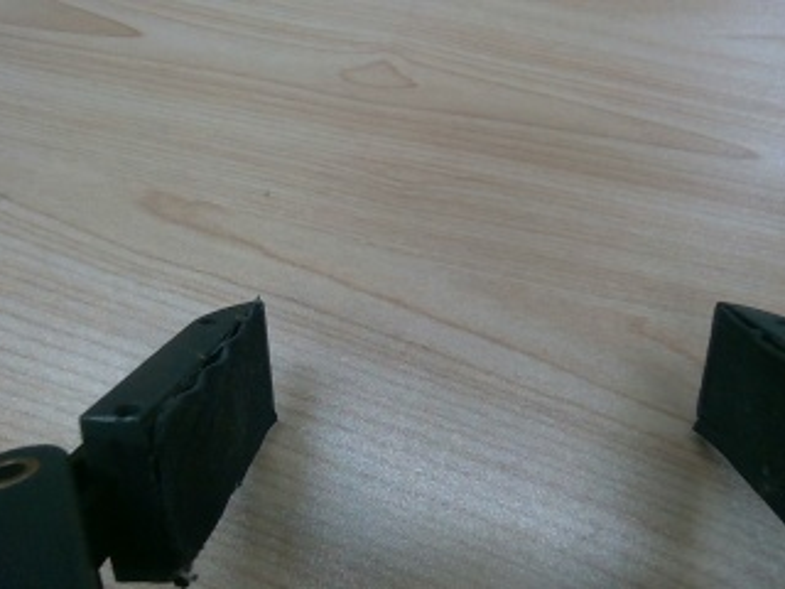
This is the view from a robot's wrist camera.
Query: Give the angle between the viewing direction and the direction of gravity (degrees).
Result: 29 deg
